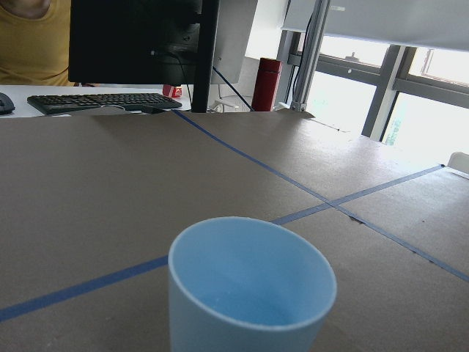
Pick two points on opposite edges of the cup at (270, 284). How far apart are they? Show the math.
Actual size ~ 7.5 cm
Opposite edges: (169, 284), (335, 284)
Size in the image = 335 - 169 = 166 px
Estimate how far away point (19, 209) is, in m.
0.309
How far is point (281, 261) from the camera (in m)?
0.188
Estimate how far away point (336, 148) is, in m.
0.680
